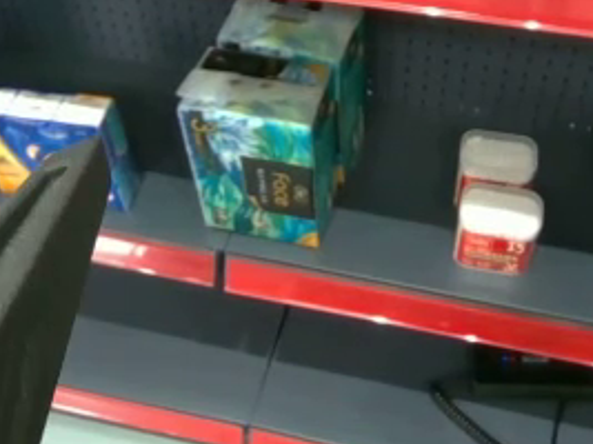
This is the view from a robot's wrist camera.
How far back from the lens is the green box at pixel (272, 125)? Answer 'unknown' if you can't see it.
0.662 m
